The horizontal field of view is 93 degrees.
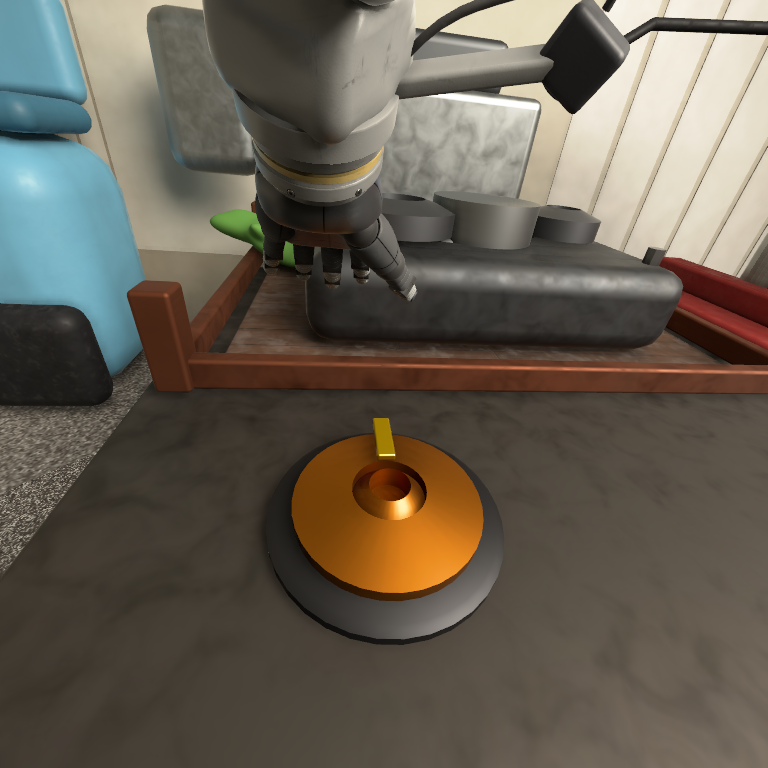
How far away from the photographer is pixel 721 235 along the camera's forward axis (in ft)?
8.034

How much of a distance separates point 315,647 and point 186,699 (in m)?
0.107

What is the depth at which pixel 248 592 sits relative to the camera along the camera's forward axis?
372 millimetres

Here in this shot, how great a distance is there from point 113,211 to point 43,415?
1001mm

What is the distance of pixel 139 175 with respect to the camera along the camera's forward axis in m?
1.929

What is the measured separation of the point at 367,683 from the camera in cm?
31.7

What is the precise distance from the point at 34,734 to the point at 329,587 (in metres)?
0.235

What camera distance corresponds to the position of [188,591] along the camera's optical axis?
367mm

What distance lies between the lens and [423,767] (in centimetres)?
27.7

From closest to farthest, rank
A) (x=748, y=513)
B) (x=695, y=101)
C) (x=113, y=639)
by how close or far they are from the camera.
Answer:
(x=113, y=639) → (x=748, y=513) → (x=695, y=101)

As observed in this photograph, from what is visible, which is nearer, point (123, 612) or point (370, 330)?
point (123, 612)

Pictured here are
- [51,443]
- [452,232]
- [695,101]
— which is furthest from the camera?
[695,101]

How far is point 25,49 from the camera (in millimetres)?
1469

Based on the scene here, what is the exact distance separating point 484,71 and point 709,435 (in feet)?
2.619

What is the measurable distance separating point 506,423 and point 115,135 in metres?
2.360

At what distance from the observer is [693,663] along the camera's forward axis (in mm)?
352

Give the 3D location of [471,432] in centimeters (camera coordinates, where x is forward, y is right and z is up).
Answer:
(61.6, 14.8, -8.2)

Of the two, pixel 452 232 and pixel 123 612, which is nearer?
pixel 123 612

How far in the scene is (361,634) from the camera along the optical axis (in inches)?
13.29

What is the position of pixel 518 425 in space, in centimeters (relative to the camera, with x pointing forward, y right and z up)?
(64.4, 23.8, -7.3)

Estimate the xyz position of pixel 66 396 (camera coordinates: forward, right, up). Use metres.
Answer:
(1.655, -1.441, -0.057)

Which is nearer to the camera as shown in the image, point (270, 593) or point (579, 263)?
point (270, 593)

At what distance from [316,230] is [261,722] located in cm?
36.9
